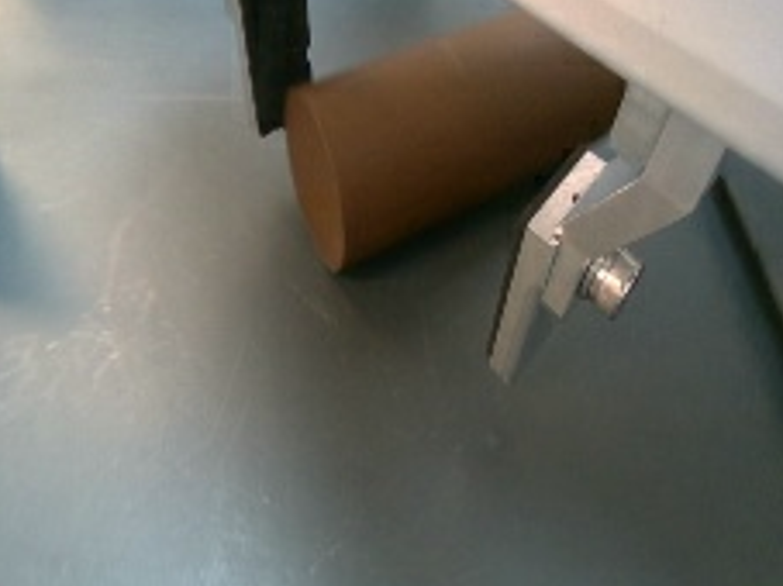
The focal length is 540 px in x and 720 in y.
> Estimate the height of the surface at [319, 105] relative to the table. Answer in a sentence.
It's 0.039 meters up.
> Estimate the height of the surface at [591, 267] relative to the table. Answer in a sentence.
Its height is 0.045 meters.
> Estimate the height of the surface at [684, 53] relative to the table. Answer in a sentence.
It's 0.090 meters up.
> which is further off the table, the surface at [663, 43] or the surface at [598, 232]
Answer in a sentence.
The surface at [663, 43] is higher.
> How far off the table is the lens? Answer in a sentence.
It's 0.126 meters up.
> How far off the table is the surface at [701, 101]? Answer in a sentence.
Its height is 0.088 meters.
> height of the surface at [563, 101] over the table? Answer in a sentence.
It's 0.030 meters up.
